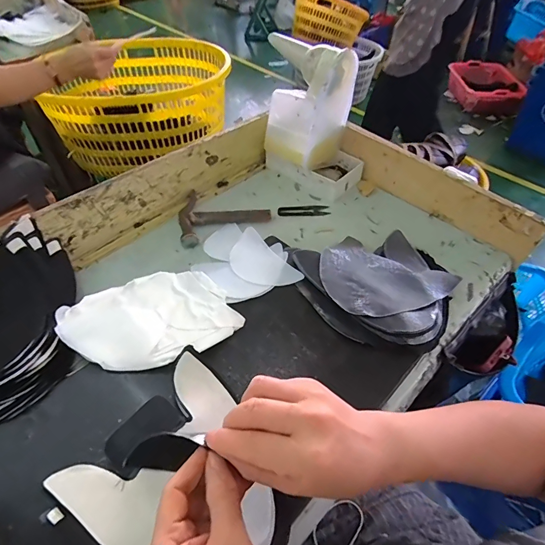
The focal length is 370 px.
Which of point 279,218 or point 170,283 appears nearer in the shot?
point 170,283

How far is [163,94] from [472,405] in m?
1.071

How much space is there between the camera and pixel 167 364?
0.459 meters

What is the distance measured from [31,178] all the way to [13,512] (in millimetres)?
983

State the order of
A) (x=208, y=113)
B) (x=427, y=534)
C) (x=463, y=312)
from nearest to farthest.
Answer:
(x=427, y=534) < (x=463, y=312) < (x=208, y=113)

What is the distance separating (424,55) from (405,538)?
1752 millimetres

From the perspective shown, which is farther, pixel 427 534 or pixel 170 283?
pixel 170 283

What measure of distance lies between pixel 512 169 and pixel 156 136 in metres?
2.244

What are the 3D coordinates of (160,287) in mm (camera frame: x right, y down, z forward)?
(-165, 23, 548)

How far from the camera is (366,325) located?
49.2cm

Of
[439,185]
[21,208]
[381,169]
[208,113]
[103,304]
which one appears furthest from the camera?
[208,113]

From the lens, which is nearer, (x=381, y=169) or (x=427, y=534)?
(x=427, y=534)

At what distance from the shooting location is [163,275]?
566 mm

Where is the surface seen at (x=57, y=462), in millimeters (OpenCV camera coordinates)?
(-228, 202, 394)

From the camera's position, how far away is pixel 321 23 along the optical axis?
91.10 inches

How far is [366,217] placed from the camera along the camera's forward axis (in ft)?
2.307

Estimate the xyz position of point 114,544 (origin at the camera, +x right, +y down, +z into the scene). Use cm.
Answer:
(-14.6, 25.0, 34.1)

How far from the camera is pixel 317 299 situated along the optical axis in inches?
20.76

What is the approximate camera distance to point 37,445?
0.405 meters

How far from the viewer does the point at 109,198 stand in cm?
61.1

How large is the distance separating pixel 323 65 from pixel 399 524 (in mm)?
693

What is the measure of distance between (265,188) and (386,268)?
318mm

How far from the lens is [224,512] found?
0.225 meters
